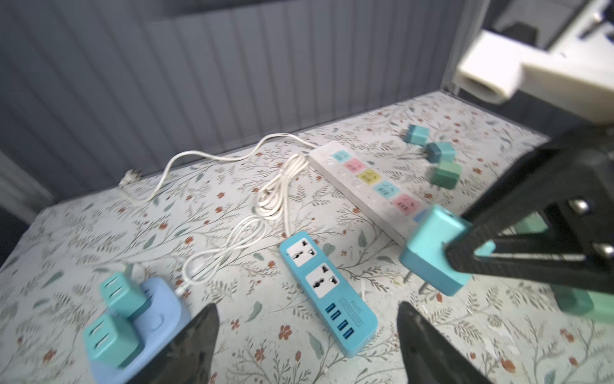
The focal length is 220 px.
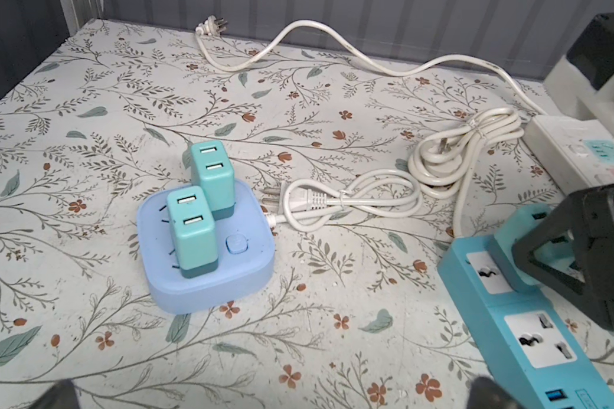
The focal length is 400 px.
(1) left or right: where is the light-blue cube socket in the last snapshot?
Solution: left
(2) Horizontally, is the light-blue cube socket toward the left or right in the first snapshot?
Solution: right
